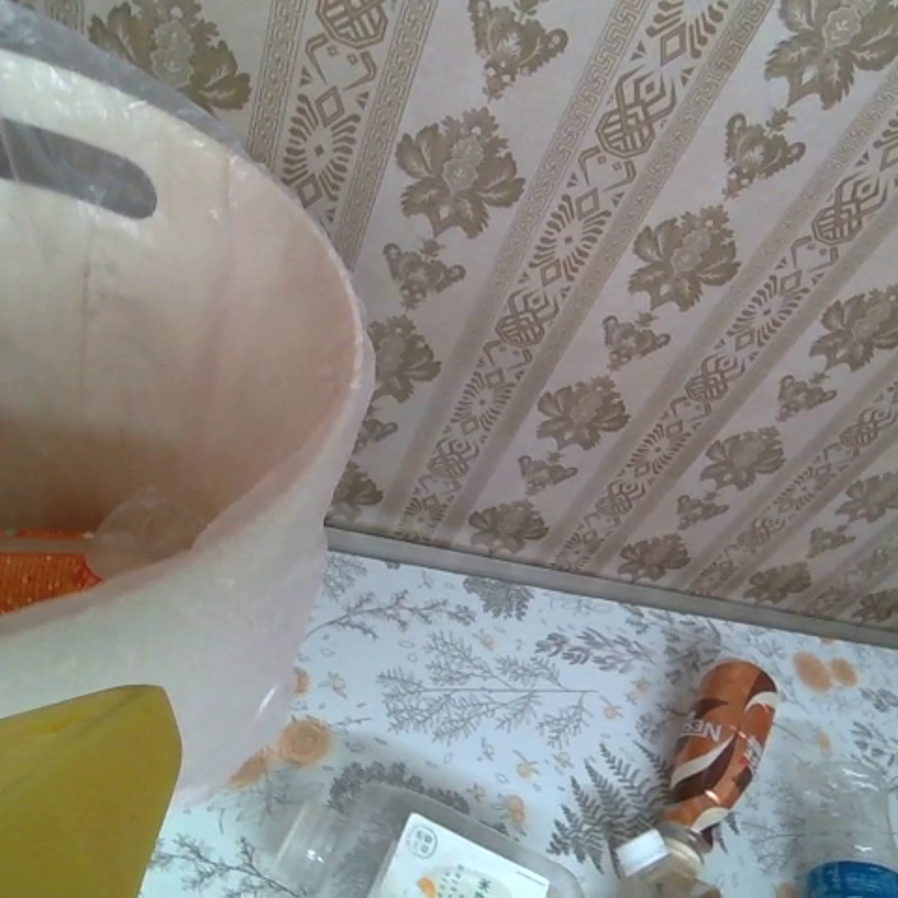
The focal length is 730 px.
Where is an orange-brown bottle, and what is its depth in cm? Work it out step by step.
Pixel: (724, 734)
Edges: (674, 762), (739, 795)
Size in the image = sqrt((739 - 674)^2 + (795 - 762)^2) = 73 px
Physical size ≈ 4.8 cm
Distance from the camera = focal length * physical size / size in the image = 730 * 4.8 / 73 = 48.0 cm
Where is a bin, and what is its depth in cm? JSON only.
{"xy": [141, 322], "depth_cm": 35.6}
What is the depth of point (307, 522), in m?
0.204
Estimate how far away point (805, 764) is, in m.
0.596
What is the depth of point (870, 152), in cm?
38.9
